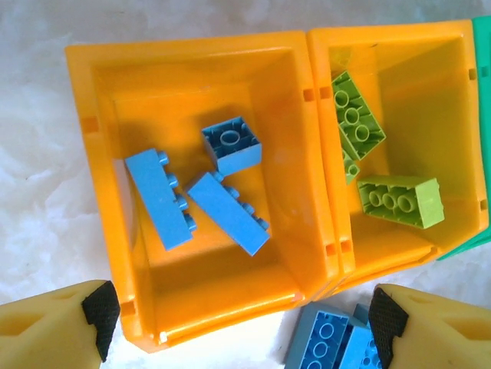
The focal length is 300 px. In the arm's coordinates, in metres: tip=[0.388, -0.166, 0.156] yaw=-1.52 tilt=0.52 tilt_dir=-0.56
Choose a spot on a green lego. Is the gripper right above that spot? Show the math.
Green lego: pixel (404, 200)
Where the gripper would land: (190, 234)
Gap right in the image ~ 0.154 m
Gap up in the image ~ 0.021 m
Image right, in the arm's axes = (cos(yaw), sin(yaw)) = (cos(-1.52), sin(-1.52)) = (0.051, -0.999)
Image up, in the arm's axes = (-sin(yaw), cos(yaw)) = (0.999, 0.051)
Move = gap right * image right + gap up * image up = 0.154 * (0.051, -0.999) + 0.021 * (0.999, 0.051) = (0.029, -0.153) m
Target = tip + move = (0.388, -0.166) + (0.029, -0.153) = (0.417, -0.319) m
Distance to move = sqrt(0.029**2 + (-0.153)**2) = 0.156 m
Lined up (within 0.02 m)? 0.156 >= 0.02, so no
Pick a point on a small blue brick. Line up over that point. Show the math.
Small blue brick: pixel (232, 215)
Where the gripper would land: (190, 234)
Gap right in the image ~ 0.028 m
Gap up in the image ~ 0.012 m
Image right, in the arm's axes = (cos(yaw), sin(yaw)) = (cos(-1.52), sin(-1.52)) = (0.051, -0.999)
Image up, in the arm's axes = (-sin(yaw), cos(yaw)) = (0.999, 0.051)
Move = gap right * image right + gap up * image up = 0.028 * (0.051, -0.999) + 0.012 * (0.999, 0.051) = (0.013, -0.027) m
Target = tip + move = (0.388, -0.166) + (0.013, -0.027) = (0.401, -0.193) m
Distance to move = sqrt(0.013**2 + (-0.027)**2) = 0.030 m
Lined up before moving (within 0.02 m)? 0.030 >= 0.02, so no
